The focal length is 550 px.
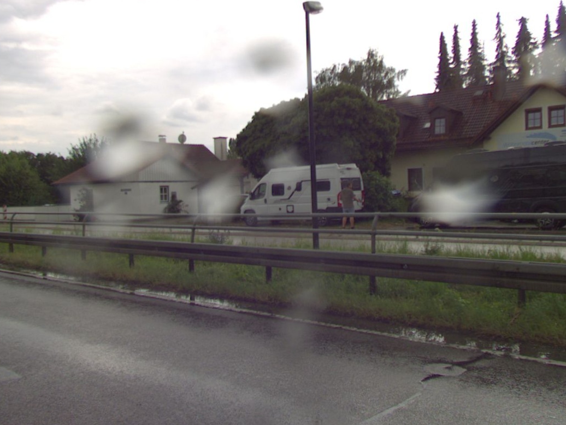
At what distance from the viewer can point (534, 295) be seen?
763 centimetres

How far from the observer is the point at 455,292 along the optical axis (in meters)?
8.08

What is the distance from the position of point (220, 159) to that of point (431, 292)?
5162 centimetres

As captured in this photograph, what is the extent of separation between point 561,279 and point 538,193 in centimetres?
1320

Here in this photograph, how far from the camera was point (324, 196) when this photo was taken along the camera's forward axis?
2297 cm

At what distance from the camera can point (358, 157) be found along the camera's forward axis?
26.7 metres

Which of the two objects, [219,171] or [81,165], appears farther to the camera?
[219,171]

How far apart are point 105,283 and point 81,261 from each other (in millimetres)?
2222

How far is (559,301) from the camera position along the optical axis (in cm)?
664

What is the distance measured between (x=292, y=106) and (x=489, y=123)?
36.6ft

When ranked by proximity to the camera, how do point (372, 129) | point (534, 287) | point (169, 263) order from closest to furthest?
point (534, 287)
point (169, 263)
point (372, 129)

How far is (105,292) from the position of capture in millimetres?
10728

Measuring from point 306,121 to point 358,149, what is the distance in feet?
9.68

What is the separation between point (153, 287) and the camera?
9841mm

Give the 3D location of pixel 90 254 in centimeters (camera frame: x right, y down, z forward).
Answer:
(-502, 105, 1395)

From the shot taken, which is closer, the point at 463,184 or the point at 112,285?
the point at 112,285

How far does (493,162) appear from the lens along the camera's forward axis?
1910 cm

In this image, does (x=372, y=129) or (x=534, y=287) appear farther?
(x=372, y=129)

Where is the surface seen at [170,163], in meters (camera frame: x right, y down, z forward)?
(-8.24, -3.43, 39.14)

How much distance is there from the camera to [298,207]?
78.2ft

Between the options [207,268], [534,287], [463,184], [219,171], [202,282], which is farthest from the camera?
[219,171]

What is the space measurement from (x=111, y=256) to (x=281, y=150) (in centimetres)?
1461

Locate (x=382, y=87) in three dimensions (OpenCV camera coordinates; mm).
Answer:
(11699, -14393, 64678)
